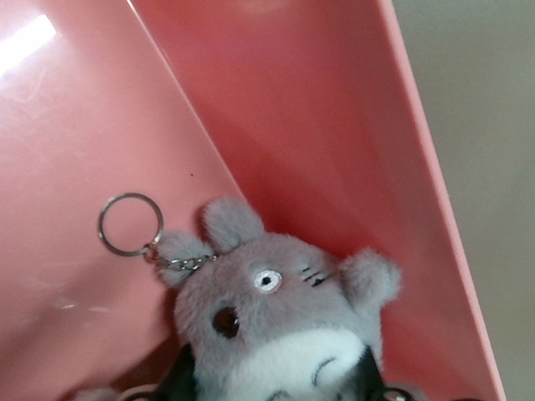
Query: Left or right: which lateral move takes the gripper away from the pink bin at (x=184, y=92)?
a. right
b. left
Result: a. right
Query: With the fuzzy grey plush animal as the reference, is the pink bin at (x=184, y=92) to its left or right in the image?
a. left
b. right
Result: a. left
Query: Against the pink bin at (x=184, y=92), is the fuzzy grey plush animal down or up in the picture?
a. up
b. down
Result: b. down
